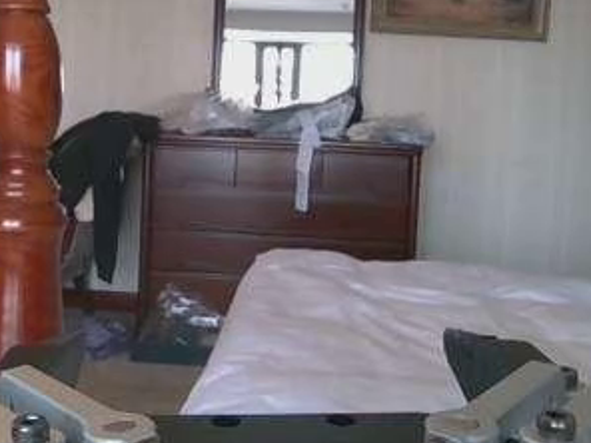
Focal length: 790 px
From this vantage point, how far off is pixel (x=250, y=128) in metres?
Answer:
3.38 m.
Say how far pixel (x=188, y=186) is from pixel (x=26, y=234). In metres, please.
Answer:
2.62 m.
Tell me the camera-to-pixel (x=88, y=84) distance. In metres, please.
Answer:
3.76 m.
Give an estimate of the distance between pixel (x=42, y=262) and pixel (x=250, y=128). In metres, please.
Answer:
2.66 m.
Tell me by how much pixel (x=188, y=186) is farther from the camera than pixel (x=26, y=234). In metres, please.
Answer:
2.60 m.
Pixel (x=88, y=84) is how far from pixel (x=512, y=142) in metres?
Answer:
2.05 m.
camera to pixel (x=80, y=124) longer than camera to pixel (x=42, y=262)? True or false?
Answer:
True.
